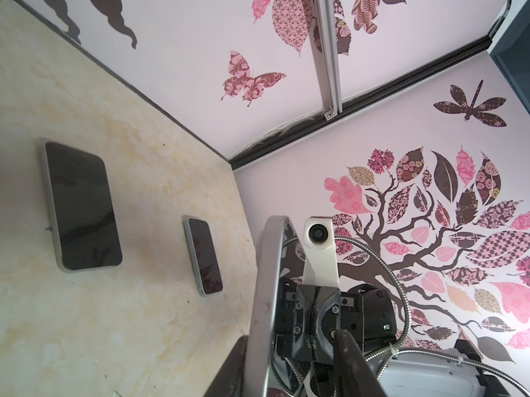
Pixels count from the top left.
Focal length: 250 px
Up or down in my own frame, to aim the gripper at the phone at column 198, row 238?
Down.
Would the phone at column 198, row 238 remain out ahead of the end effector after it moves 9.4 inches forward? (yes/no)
Yes.
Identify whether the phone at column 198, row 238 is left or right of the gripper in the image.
Left.
